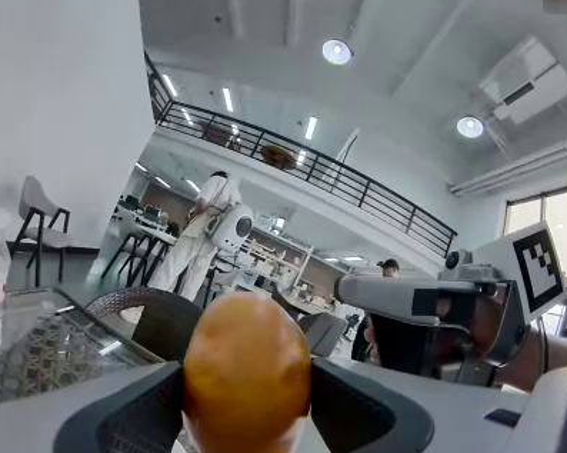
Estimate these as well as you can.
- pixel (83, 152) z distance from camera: 5.3 feet
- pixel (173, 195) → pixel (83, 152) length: 20.9 feet
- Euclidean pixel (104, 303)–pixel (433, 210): 22.0 feet
